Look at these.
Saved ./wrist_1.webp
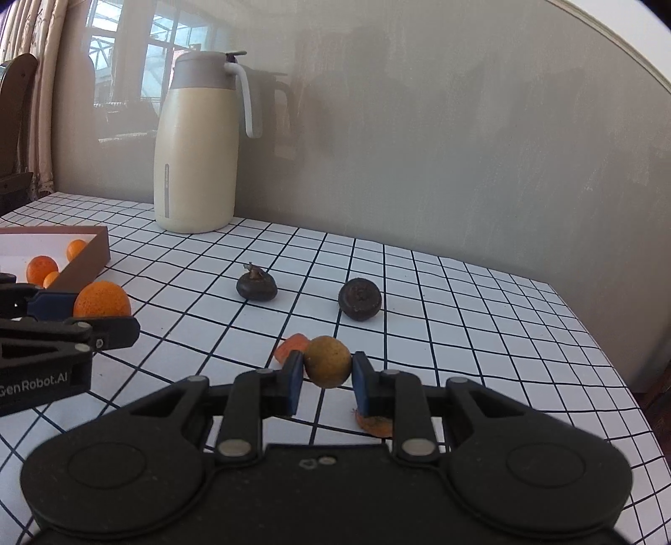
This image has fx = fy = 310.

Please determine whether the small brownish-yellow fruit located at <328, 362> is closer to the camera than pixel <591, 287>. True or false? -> True
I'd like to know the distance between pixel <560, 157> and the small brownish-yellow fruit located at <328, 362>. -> 556 millimeters
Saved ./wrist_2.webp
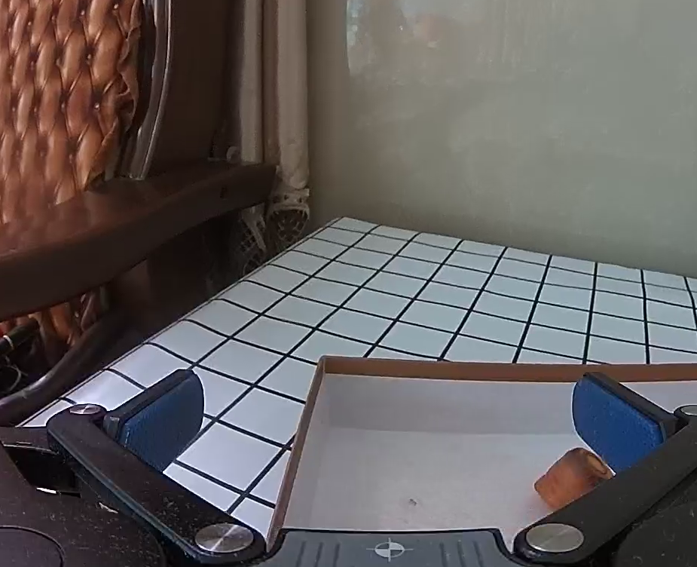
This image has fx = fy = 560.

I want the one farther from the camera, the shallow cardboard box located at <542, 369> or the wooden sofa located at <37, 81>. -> The wooden sofa
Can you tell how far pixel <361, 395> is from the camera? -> 293 millimeters
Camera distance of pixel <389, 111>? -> 613 millimeters
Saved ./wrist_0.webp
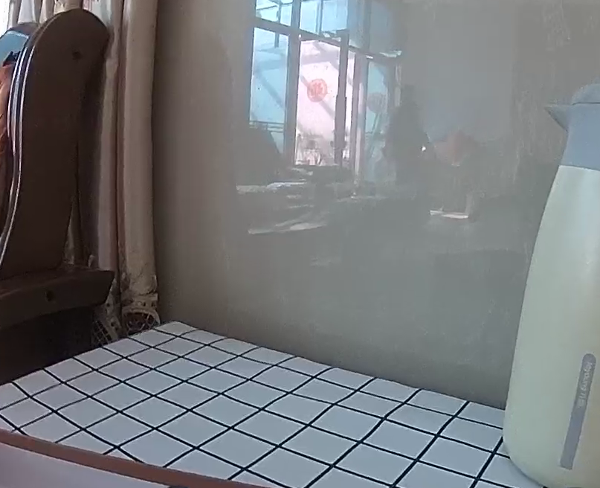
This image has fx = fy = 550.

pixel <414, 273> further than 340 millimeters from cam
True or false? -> True
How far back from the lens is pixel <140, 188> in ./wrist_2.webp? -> 489 millimeters
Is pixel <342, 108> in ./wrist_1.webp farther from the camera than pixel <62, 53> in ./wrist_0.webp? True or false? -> False
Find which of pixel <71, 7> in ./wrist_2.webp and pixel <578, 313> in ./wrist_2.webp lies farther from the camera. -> Pixel <71, 7> in ./wrist_2.webp
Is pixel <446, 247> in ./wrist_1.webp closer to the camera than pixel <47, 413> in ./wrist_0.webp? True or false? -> False
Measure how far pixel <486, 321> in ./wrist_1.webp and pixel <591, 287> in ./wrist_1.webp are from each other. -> 403 millimeters
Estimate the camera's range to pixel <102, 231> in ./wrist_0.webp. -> 705 millimeters
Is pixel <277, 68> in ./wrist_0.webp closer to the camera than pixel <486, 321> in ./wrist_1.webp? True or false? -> False
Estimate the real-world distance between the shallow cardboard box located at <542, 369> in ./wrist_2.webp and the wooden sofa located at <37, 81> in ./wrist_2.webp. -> 602 millimeters
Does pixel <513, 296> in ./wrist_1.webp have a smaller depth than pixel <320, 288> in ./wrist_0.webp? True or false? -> True
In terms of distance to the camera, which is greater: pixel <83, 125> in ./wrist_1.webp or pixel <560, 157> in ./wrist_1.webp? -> Pixel <83, 125> in ./wrist_1.webp
